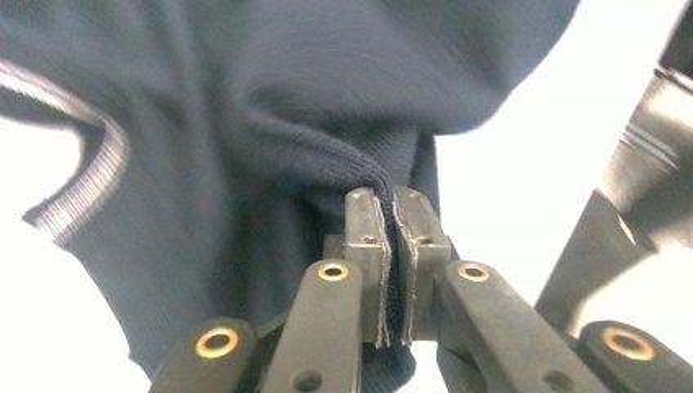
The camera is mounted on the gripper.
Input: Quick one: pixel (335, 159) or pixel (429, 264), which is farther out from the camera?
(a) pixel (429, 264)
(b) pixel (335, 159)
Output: (b)
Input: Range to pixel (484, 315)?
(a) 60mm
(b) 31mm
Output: (a)
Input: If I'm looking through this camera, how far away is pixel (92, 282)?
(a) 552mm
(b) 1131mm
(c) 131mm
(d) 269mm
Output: (c)
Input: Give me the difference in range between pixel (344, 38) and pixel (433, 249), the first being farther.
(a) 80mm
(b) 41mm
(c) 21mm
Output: (a)
